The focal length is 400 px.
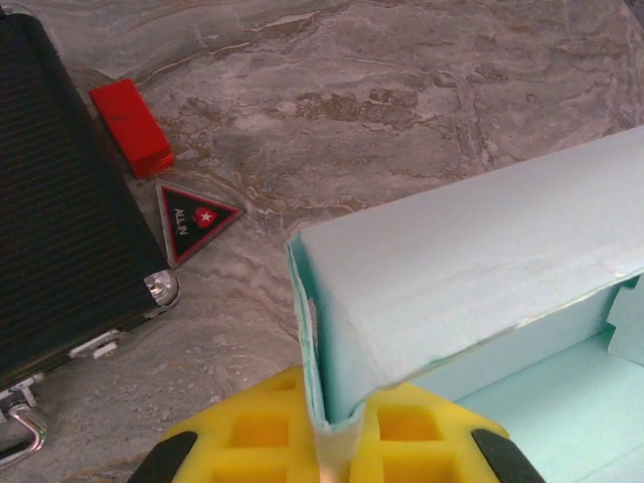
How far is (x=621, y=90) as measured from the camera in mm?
460

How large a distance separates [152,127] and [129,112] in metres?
0.02

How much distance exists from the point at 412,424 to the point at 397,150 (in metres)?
0.31

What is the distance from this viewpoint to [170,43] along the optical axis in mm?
327

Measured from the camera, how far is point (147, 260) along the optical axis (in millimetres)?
217

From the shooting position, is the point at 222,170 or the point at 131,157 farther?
the point at 222,170

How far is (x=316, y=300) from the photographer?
2.90 inches

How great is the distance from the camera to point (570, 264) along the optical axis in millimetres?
68

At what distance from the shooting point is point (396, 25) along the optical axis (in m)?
0.40

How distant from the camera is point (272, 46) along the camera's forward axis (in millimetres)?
352

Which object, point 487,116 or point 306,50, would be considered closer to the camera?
point 306,50

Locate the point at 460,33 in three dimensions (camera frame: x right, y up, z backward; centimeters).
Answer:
(14.2, 22.2, -41.7)

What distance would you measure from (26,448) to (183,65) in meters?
0.29

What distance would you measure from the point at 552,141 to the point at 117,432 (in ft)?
1.52

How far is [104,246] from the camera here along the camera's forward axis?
0.21 m

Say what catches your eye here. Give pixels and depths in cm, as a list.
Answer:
- small block (132, 125): 27.0 cm
- triangular badge (192, 220): 28.7 cm
- case (60, 201): 21.3 cm

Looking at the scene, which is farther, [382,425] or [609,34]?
[609,34]

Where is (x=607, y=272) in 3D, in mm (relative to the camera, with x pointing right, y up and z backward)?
(47, -5, -66)
